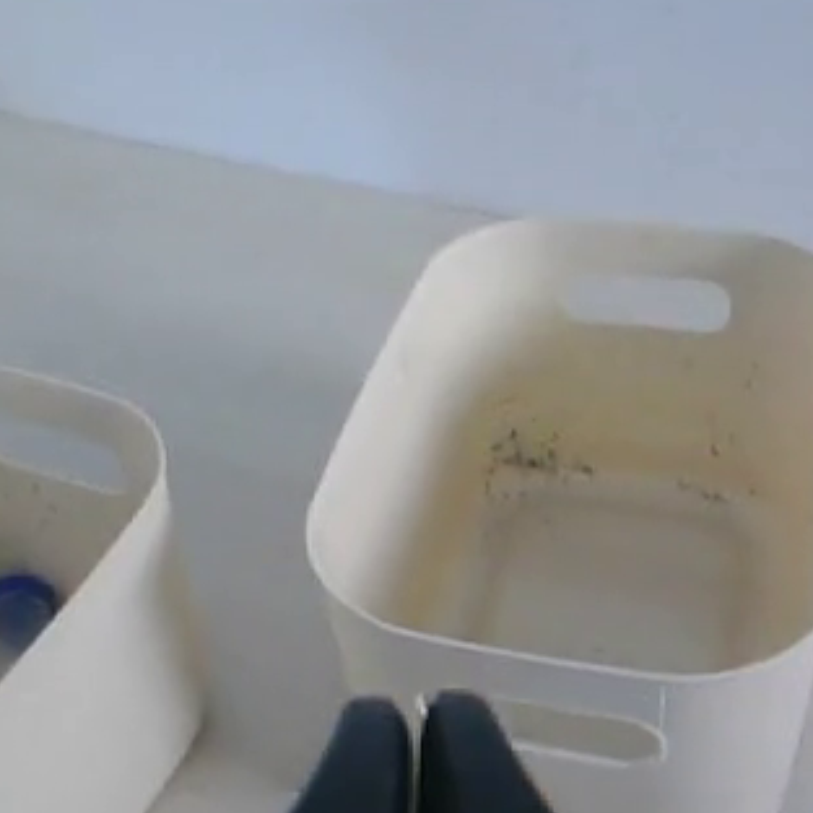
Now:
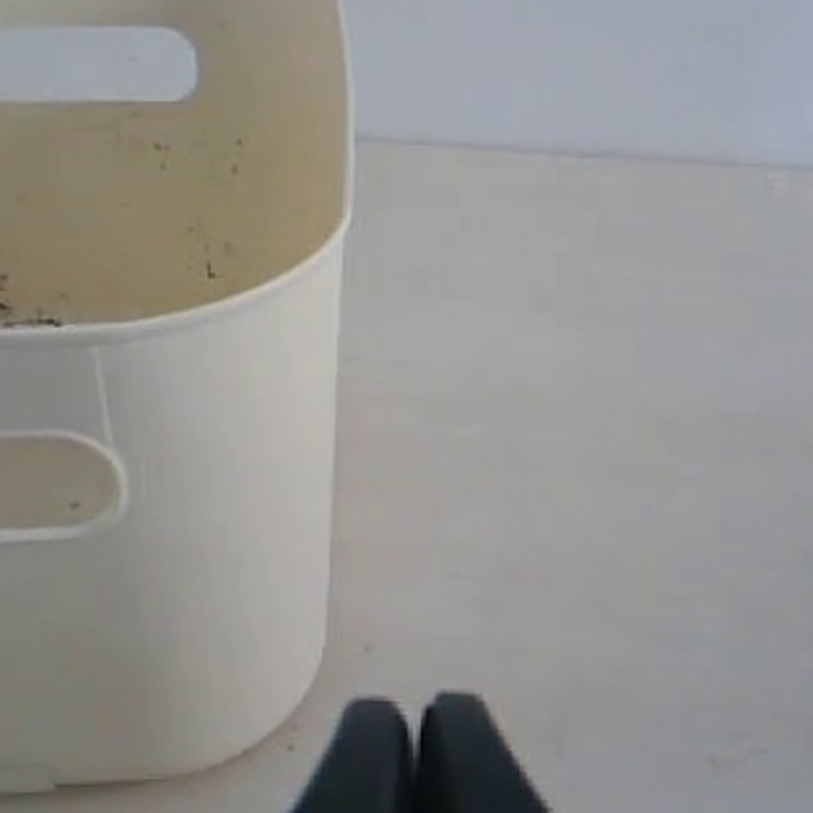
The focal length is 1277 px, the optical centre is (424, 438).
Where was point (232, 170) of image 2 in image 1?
[747, 388]
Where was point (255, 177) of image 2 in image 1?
[765, 399]
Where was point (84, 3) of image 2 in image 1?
[651, 265]
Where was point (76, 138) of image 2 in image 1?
[628, 351]
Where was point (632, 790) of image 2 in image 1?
out of view
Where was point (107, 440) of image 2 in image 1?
[659, 728]
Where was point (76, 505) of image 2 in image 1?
[597, 642]
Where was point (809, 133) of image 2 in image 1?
out of view
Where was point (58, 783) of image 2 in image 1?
out of view
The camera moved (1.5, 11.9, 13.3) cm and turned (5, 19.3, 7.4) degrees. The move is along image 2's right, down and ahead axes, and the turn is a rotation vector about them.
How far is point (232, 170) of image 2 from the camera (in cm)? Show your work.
In image 1: (747, 388)
Lens distortion: small
Without the rotation = (747, 388) rotated by (-5, -19.3, -7.4) degrees = (309, 488)
Shift in y = 488 − 170 = 318 px
Pixels from centre = 488 − 438 = 50 px
Depth = (focal length × move down − pixels from centre × move ahead) ÷ shift = (1277 × 11.9 − 50 × 13.3) ÷ 318 = (15196.3 − 665) ÷ 318 = 14531.3 ÷ 318 = 45.7 cm
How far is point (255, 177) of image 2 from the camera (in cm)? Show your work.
In image 1: (765, 399)
Lens distortion: small
Without the rotation = (765, 399) rotated by (-5, -19.3, -7.4) degrees = (327, 496)
Shift in y = 496 − 177 = 319 px
Pixels from centre = 496 − 438 = 58 px
Depth = (focal length × move down − pixels from centre × move ahead) ÷ shift = (1277 × 11.9 − 58 × 13.3) ÷ 319 = (15196.3 − 771.4) ÷ 319 = 14424.9 ÷ 319 = 45.2 cm
